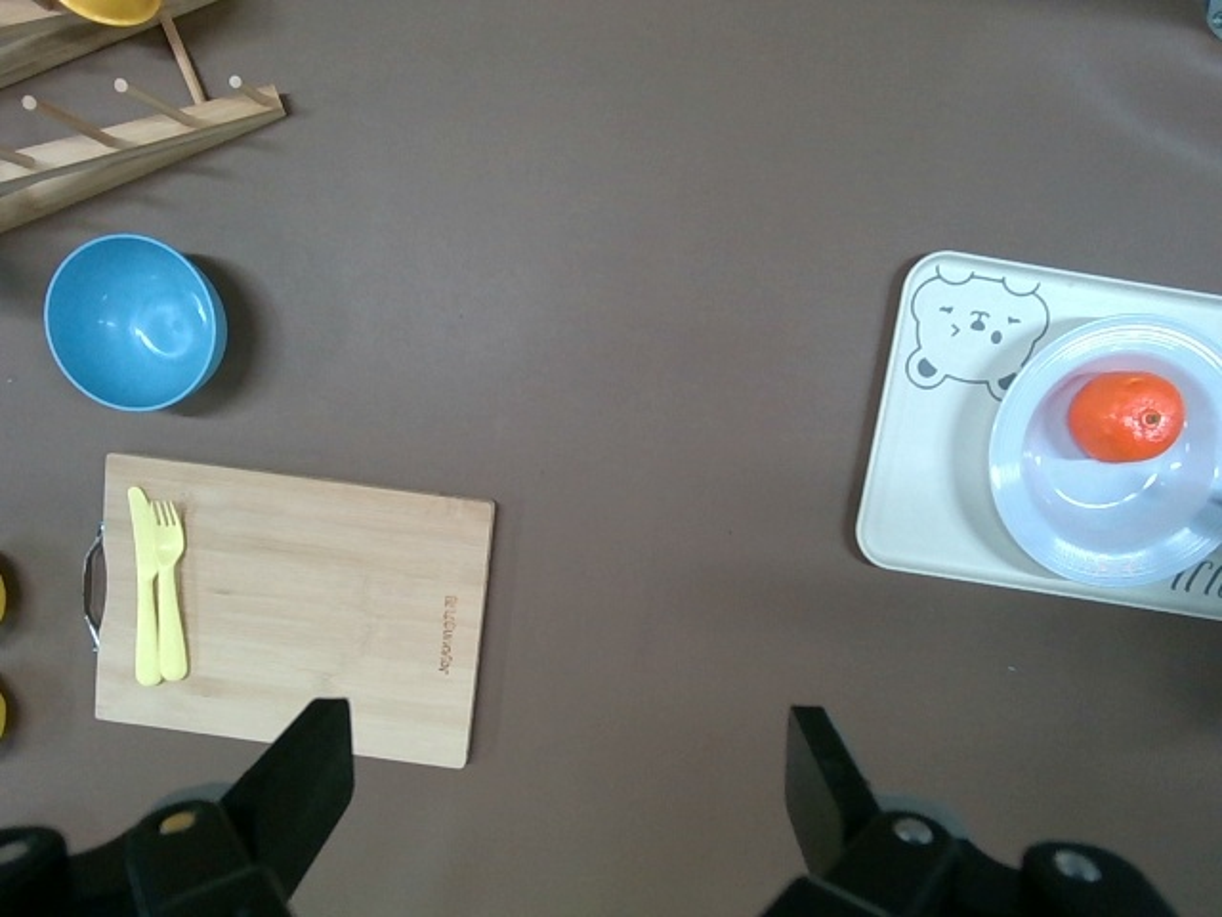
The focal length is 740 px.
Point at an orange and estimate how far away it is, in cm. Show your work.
Location: (1125, 417)
Edge pixels: (1125, 371), (1125, 461)
Apparent size = 461 − 371 = 90 px
Actual size ≈ 7.1 cm
Depth = focal length × actual size / apparent size = 740 × 7.1 / 90 = 58.4 cm
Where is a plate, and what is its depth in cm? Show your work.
Location: (1072, 526)
Edge pixels: (1104, 319), (1104, 585)
Apparent size = 585 − 319 = 266 px
Actual size ≈ 22.4 cm
Depth = focal length × actual size / apparent size = 740 × 22.4 / 266 = 62.3 cm
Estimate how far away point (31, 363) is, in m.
0.626
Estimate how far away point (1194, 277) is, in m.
0.609
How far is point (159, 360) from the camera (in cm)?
60.8
